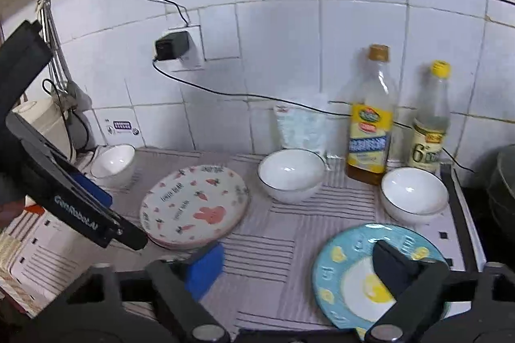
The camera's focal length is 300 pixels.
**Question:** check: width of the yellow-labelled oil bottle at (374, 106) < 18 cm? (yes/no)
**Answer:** Yes.

